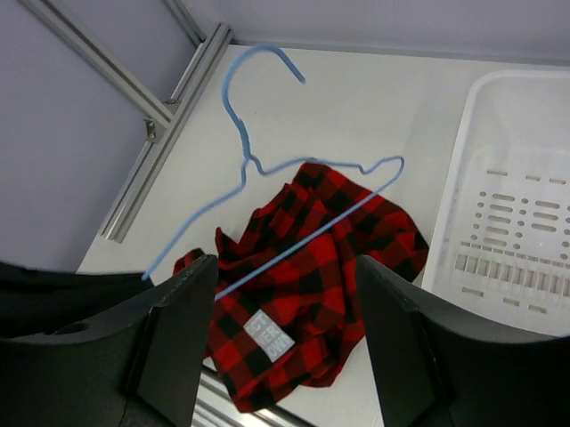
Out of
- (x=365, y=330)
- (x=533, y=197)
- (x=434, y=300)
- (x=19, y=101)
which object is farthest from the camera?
(x=19, y=101)

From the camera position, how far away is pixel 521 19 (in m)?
0.587

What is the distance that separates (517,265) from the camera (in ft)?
1.631

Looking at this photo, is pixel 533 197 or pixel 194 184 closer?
pixel 533 197

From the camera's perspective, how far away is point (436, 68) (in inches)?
27.01

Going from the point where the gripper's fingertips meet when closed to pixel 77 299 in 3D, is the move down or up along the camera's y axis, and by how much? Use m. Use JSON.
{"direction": "down", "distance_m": 0.033}

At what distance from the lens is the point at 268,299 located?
0.524 metres

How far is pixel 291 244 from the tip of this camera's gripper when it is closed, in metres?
0.387

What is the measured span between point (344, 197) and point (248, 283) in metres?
0.235

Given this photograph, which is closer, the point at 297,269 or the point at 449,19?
the point at 297,269

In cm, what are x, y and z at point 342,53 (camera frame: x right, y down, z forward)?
(12.1, -36.7, 77.8)

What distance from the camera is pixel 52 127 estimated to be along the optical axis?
2.257 feet

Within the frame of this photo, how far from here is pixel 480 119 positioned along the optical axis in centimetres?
50.8

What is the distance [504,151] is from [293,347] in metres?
0.457

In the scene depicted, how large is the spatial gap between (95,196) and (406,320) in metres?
0.882

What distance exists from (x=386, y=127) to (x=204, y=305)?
2.037 feet

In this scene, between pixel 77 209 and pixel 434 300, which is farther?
pixel 77 209

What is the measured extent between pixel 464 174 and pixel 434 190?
5.5cm

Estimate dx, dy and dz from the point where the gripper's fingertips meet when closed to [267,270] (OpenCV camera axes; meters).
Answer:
(-0.031, 0.064, 0.394)

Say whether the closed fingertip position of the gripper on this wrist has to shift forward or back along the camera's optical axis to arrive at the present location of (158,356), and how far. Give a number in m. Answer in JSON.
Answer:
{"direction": "back", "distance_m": 0.063}

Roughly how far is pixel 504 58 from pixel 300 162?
1.434ft

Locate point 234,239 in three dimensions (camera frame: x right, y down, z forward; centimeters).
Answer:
(-10.6, 4.4, 68.7)

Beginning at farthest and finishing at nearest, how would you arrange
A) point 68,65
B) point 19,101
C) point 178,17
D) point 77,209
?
point 178,17
point 77,209
point 68,65
point 19,101

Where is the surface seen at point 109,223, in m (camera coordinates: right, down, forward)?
(-0.400, 0.014, 0.773)

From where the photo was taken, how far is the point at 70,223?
2.575 feet

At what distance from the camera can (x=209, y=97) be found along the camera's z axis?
857 millimetres

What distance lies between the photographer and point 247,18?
2.743 ft
